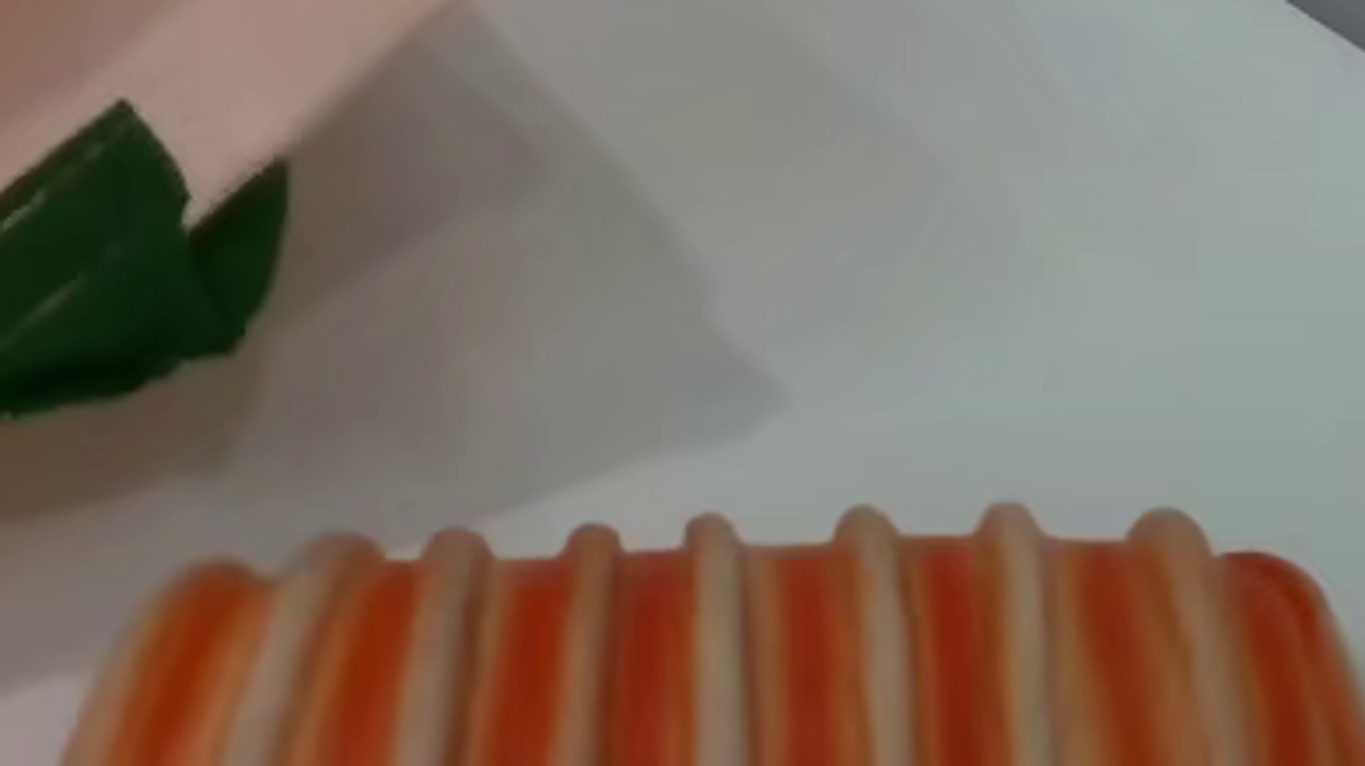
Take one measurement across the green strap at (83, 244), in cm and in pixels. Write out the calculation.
Real size ~ 3.4 cm
Opposite edges: (30, 171), (174, 369)
Size in the image = sqrt((174 - 30)**2 + (369 - 171)**2) = 245 px
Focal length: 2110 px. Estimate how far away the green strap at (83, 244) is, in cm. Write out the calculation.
Depth = focal length * real size / size in the image = 2110 * 3.4 / 245 = 29.3 cm
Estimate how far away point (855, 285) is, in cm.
36.0
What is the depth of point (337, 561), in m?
0.263
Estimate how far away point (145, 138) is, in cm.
29.0
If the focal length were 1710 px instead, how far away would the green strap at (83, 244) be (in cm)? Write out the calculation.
Depth = focal length * real size / size in the image = 1710 * 3.4 / 245 = 23.7 cm
